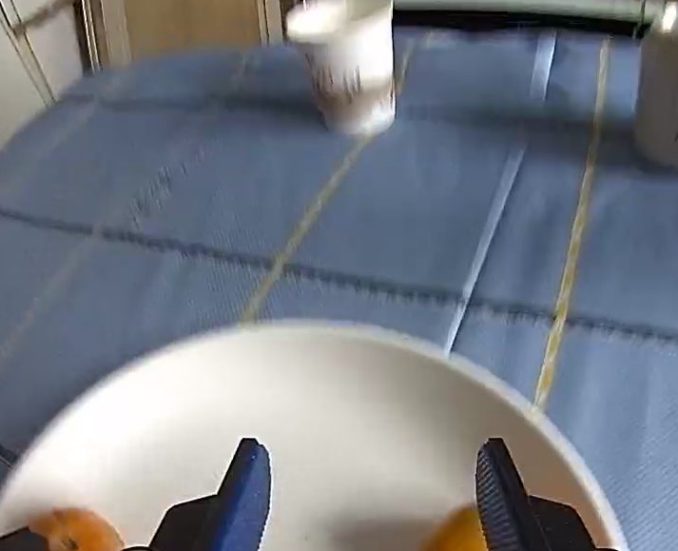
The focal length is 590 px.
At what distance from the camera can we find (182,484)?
236 mm

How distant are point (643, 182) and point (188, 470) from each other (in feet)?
0.97

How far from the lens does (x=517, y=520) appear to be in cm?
8.0

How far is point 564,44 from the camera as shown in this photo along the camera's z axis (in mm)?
422

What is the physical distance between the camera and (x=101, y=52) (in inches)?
54.16

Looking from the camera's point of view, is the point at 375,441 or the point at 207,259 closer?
the point at 375,441

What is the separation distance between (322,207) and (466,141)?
0.11 meters

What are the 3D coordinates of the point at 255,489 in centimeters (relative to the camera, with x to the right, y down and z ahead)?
(-1.6, 4.0, 10.5)

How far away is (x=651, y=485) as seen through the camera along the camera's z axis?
7.86 inches

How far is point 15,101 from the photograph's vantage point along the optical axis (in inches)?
50.66

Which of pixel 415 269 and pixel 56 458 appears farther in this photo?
pixel 415 269

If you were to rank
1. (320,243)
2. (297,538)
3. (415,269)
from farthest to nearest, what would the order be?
(320,243) > (415,269) > (297,538)

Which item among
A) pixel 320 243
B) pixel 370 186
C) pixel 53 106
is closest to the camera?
pixel 320 243

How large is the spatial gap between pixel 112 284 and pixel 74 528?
0.622ft

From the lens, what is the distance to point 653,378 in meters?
0.23

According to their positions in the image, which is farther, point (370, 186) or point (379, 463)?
point (370, 186)

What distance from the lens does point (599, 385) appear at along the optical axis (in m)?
0.24

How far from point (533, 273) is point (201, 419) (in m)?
0.18

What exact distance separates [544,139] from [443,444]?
234mm

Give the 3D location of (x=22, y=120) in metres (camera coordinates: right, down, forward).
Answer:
(-0.818, -0.405, 1.318)

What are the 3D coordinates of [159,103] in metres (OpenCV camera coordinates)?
(-0.171, -0.163, 0.521)

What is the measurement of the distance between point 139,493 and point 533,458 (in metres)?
0.17

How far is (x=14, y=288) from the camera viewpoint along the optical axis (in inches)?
14.85
